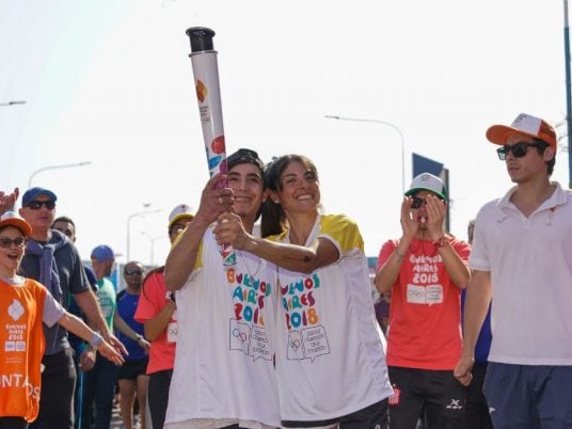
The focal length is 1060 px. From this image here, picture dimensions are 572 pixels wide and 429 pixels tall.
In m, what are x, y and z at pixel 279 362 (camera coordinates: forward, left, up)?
(5.81, 0.04, -0.81)

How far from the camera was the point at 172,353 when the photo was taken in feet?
28.0

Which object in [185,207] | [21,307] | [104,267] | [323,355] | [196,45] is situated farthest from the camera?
[104,267]

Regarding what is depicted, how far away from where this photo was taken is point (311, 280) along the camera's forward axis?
5807 millimetres

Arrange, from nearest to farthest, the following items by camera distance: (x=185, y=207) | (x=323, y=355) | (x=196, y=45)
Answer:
(x=196, y=45), (x=323, y=355), (x=185, y=207)

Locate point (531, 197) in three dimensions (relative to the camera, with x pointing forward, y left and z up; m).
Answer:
(6.20, -1.44, 0.10)

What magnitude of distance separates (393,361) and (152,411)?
2.07 metres

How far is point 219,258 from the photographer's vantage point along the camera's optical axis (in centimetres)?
520

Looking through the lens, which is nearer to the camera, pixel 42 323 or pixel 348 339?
pixel 348 339

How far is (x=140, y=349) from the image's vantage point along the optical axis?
506 inches

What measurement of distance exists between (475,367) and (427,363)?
0.94 m

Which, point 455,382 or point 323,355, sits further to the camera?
point 455,382

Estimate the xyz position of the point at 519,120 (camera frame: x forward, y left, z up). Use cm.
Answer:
(630, -139, 56)

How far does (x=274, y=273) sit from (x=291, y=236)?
41 centimetres

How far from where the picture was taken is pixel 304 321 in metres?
5.77

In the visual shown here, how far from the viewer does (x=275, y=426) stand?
16.9 feet

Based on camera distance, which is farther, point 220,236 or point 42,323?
point 42,323

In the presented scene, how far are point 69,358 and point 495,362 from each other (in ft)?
12.6

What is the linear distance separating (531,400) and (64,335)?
409cm

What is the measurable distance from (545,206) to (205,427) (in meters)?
2.38

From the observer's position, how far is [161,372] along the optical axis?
28.2 feet

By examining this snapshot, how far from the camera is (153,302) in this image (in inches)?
344

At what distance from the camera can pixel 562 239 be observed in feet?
19.6
